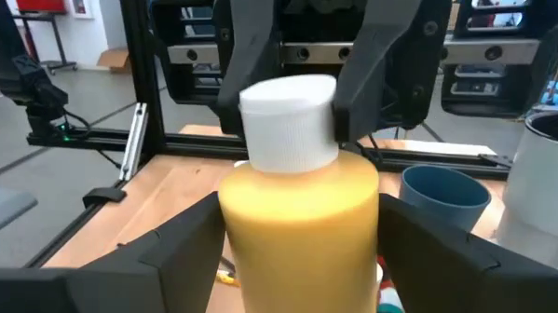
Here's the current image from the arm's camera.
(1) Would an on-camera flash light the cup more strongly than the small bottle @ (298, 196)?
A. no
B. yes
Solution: A. no
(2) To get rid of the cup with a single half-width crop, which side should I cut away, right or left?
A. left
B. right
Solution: B. right
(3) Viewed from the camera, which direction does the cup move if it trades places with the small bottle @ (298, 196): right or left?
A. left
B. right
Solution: A. left
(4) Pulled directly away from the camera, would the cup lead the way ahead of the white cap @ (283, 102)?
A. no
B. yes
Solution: B. yes
